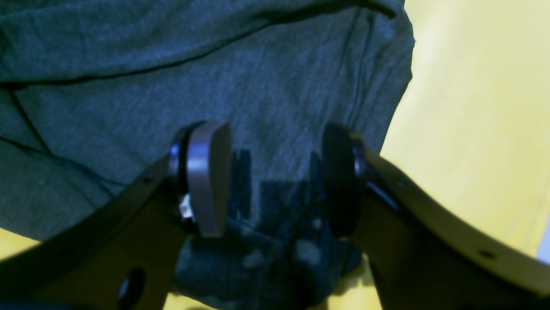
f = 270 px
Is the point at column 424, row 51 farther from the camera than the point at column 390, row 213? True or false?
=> True.
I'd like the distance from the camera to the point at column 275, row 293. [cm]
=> 14.6 cm.
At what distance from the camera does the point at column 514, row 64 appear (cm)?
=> 16.8 cm.
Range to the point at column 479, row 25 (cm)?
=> 16.3 cm.
